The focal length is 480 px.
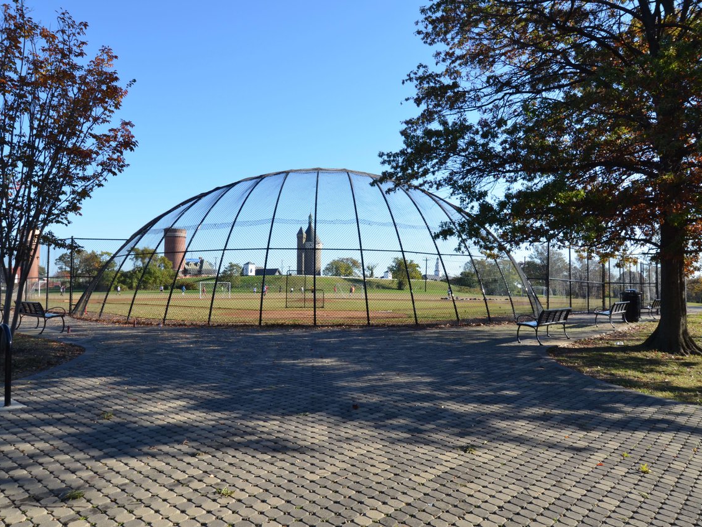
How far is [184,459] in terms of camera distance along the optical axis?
425 centimetres

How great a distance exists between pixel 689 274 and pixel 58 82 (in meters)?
18.3

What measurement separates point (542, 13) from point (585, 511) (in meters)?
10.4

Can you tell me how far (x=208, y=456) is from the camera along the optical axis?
4.34m

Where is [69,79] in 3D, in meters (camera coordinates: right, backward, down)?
(-5.21, -8.82, -3.40)

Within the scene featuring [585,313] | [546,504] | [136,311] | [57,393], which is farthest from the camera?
[585,313]

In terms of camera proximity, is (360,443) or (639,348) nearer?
(360,443)

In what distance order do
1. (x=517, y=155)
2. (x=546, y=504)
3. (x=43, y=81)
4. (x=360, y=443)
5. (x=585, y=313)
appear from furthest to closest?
(x=585, y=313)
(x=517, y=155)
(x=43, y=81)
(x=360, y=443)
(x=546, y=504)

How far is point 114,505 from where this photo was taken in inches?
132

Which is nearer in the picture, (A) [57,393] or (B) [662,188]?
(A) [57,393]

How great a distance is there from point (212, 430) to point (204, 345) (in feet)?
20.8

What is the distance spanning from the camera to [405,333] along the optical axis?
45.4 feet

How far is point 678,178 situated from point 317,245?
32.5ft

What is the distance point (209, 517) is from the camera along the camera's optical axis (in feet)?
10.6

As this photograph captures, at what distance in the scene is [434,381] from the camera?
7.68 m

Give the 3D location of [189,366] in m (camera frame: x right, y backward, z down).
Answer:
(-2.91, -8.61, 1.85)

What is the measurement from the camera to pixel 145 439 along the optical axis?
4734 millimetres

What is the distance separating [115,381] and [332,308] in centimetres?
1129

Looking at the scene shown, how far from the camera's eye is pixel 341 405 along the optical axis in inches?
241

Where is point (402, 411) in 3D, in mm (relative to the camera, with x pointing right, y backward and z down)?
(637, -5932, 1827)

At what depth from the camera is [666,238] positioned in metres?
10.8

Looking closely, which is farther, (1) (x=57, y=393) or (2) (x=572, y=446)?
(1) (x=57, y=393)

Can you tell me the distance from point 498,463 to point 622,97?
764cm
